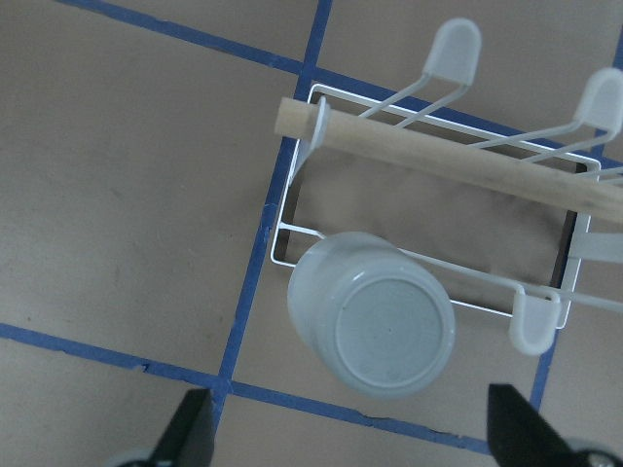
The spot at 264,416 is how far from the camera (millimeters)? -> 332 mm
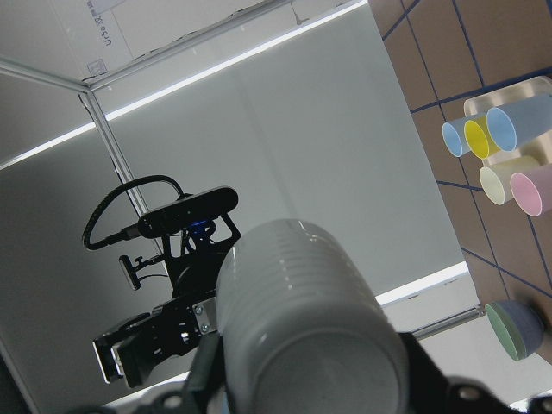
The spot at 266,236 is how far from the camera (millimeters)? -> 170 mm
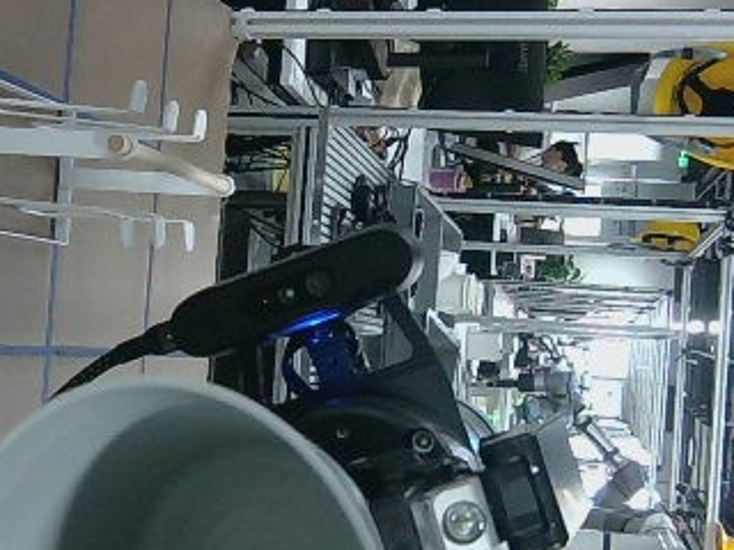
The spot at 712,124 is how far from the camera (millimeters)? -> 1883 mm
